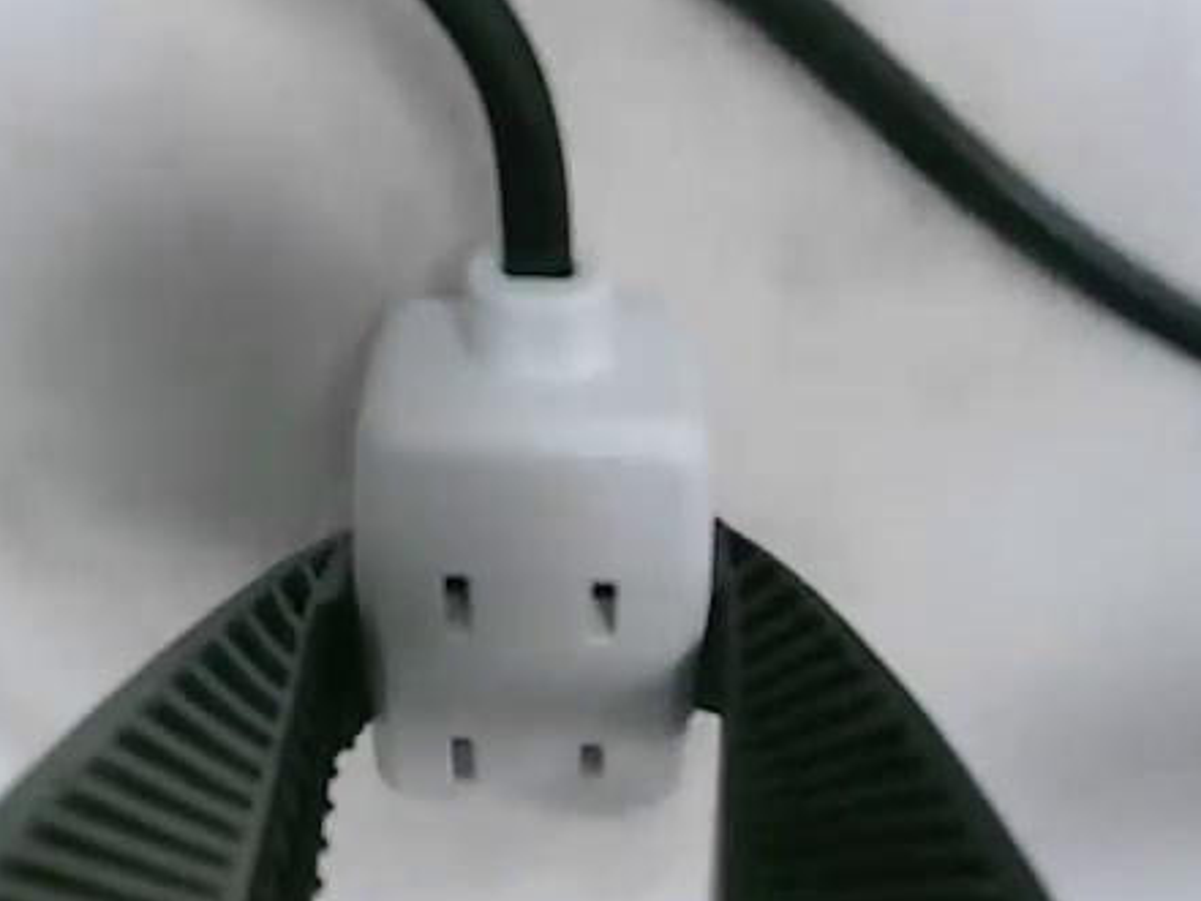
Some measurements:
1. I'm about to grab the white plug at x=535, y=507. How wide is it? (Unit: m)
0.029m wide.
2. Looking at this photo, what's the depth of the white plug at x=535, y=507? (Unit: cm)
Roughly 9.9cm from the viewpoint.
